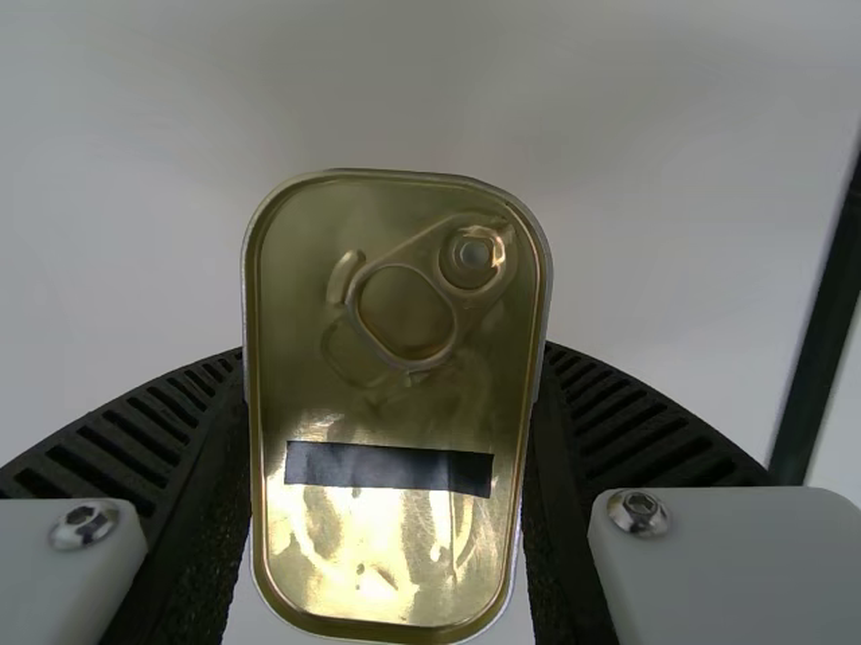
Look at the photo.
- What's the depth to the dark strip?
- 99mm
- How far does the dark strip extend at its longest?
- 39mm
